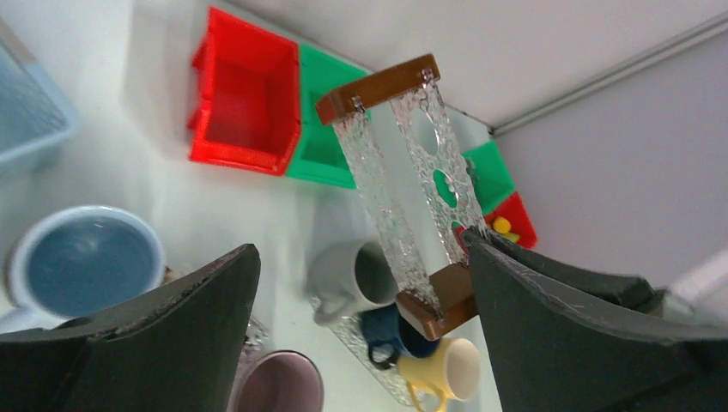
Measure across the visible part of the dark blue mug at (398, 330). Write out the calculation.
Physical span ≈ 6.5 cm
Opposite edges: (391, 304), (405, 355)
Span in pixels = √((405 - 391)² + (355 - 304)²) = 53 px
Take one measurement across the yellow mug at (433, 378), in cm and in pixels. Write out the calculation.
Physical span ≈ 11.5 cm
Opposite edges: (409, 390), (479, 358)
Span in pixels = √((479 - 409)² + (390 - 358)²) = 77 px
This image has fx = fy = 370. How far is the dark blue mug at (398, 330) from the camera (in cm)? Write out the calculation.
Depth = focal length × physical span / span in pixels = 370 × 6.5 / 53 = 45.4 cm
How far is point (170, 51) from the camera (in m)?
0.472
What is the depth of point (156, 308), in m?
0.084
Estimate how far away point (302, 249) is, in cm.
51.9
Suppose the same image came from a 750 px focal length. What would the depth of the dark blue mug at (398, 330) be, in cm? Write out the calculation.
Depth = focal length × physical span / span in pixels = 750 × 6.5 / 53 = 92.0 cm
